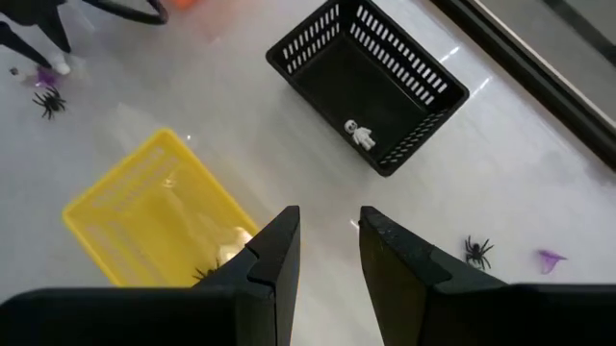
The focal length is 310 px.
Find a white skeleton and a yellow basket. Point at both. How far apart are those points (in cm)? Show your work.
White skeleton: pixel (360, 133), depth ~ 31.2 cm
Yellow basket: pixel (152, 220), depth ~ 30.5 cm
Gap across the image ~ 22.2 cm
Depth gap = 31.2 - 30.5 = 0.7 cm
Distance = sqrt(gap across the image**2 + depth gap**2) = sqrt(22.2**2 + 0.7**2) = 22.2 cm
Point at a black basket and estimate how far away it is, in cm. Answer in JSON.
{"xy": [364, 73], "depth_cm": 33.2}
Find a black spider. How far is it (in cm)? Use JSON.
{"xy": [475, 253], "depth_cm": 30.8}
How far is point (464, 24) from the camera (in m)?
0.344
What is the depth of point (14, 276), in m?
0.298
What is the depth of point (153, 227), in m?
0.304
